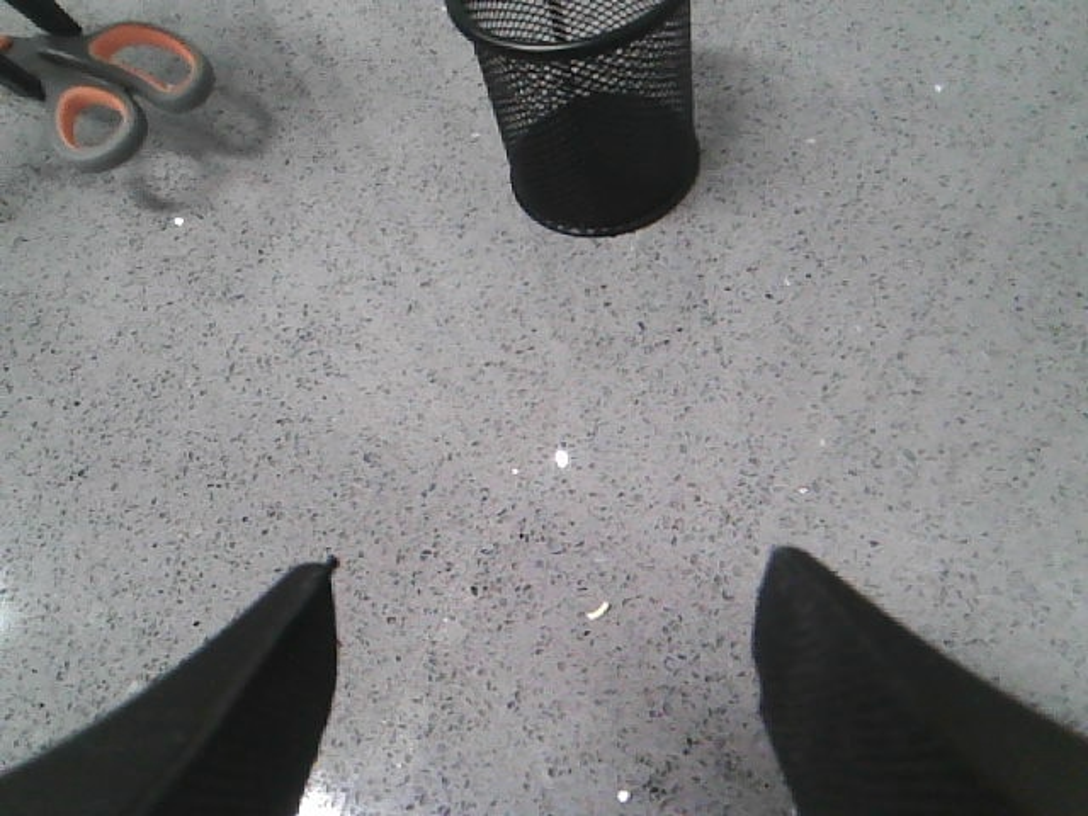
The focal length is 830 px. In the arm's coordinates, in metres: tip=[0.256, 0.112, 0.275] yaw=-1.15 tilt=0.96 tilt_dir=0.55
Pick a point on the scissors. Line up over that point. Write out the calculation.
Scissors: at (70, 68)
Where the gripper would land: (653, 785)
Error right in the image ≈ -0.228 m
Error up in the image ≈ 0.298 m
Image right, in the arm's axes = (cos(yaw), sin(yaw)) = (cos(-1.15), sin(-1.15)) = (0.408, -0.913)
Image up, in the arm's axes = (-sin(yaw), cos(yaw)) = (0.913, 0.408)
Move = error right × image right + error up × image up = -0.228 × (0.408, -0.913) + 0.298 × (0.913, 0.408) = (0.179, 0.330) m
New position = tip + move = (0.256, 0.112) + (0.179, 0.330) = (0.435, 0.442) m
Length of the move = √(0.179² + 0.330²) = 0.375 m
Lined up to begin with (within 0.02 m)? 0.375 ≥ 0.02, so no
